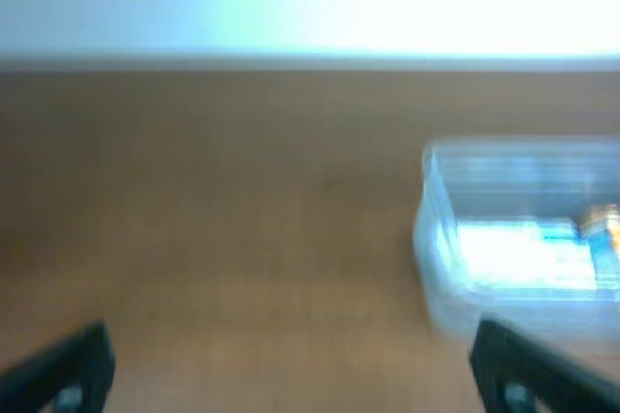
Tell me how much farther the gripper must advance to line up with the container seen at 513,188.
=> around 23.5 cm
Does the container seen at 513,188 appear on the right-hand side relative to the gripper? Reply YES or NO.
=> YES
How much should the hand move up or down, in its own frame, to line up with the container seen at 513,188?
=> 5.9 cm down
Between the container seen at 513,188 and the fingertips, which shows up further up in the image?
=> the container seen at 513,188
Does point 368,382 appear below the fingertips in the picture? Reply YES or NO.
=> YES
